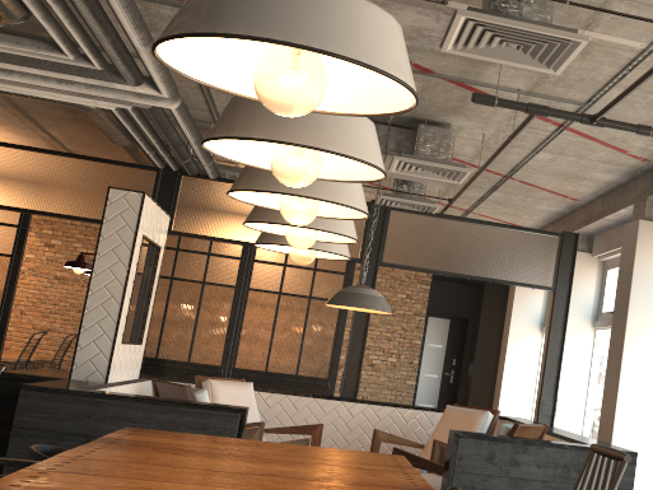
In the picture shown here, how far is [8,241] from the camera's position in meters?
11.8

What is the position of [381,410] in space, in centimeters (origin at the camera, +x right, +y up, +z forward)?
(52, -150, 985)

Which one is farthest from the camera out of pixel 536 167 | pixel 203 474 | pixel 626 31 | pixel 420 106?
pixel 536 167

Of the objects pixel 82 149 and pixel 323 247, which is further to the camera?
pixel 82 149

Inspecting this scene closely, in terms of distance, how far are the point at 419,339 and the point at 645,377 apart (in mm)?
6912

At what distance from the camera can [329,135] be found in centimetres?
206

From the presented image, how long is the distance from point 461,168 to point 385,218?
263cm

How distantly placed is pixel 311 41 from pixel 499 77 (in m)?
4.98

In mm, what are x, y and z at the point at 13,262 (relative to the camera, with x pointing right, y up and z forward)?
(-2963, -168, 11733)

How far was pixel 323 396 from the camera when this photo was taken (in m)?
9.85

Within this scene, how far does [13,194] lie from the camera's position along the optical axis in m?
10.8

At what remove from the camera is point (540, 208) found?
11.7 metres

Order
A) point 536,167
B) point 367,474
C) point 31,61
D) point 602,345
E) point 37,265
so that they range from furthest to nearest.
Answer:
point 37,265, point 602,345, point 536,167, point 31,61, point 367,474

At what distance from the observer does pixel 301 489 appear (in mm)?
3252

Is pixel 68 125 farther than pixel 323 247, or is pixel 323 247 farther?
pixel 68 125

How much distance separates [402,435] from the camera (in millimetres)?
9830

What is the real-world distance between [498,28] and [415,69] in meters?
2.30

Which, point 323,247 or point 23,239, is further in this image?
point 23,239

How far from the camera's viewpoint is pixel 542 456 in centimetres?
641

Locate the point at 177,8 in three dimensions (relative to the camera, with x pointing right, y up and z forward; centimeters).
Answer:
(-84, 141, 675)

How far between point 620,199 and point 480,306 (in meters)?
7.72

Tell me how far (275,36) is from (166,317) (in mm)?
10497

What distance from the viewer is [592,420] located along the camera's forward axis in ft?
36.5
